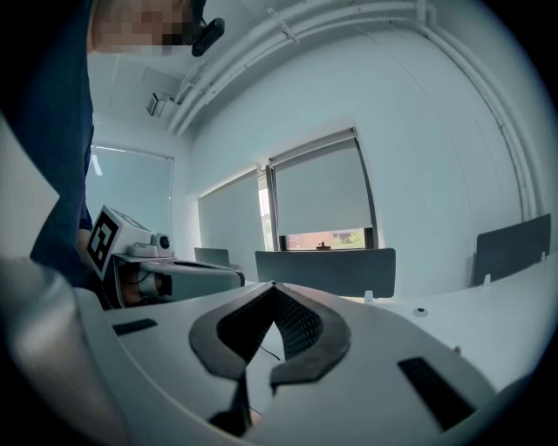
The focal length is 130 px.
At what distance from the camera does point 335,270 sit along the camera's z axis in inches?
23.44

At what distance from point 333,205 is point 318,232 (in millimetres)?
219

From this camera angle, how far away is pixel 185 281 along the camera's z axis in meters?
0.094

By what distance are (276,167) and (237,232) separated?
742mm

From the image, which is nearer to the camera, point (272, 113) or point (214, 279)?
point (214, 279)

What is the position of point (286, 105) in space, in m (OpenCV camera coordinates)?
(0.067, -0.938, 0.876)

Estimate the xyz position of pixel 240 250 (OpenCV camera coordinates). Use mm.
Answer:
(-389, 308, 1299)

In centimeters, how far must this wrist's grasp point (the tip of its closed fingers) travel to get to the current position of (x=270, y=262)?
74.7

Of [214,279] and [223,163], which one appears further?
[223,163]

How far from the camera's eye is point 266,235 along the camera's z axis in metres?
1.172

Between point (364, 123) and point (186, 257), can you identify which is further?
point (186, 257)

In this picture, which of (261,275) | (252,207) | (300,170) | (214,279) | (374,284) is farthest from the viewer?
(252,207)

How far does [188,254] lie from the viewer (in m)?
1.681

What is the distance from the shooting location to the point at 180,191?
5.523 feet

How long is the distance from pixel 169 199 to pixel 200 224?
1.918ft

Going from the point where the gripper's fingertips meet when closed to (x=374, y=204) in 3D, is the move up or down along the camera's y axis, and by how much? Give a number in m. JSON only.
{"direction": "up", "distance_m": 0.155}

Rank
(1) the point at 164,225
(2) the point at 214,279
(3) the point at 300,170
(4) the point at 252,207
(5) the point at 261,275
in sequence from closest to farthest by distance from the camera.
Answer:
(2) the point at 214,279, (5) the point at 261,275, (3) the point at 300,170, (4) the point at 252,207, (1) the point at 164,225

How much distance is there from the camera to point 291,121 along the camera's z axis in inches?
33.61

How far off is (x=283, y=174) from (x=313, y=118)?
19.34 inches

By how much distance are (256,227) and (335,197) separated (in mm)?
704

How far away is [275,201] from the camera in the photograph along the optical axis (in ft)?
3.673

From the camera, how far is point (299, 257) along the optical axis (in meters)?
0.706

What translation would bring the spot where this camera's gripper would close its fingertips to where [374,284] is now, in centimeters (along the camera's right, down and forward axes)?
(44.4, 23.9, 37.9)

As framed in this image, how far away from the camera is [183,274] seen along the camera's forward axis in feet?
0.315

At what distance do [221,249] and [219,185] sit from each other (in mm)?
800

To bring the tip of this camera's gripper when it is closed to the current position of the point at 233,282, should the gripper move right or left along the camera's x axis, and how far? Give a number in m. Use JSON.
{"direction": "left", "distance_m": 0.036}

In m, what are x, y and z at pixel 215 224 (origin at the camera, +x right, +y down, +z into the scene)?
(-0.777, 0.049, 1.548)
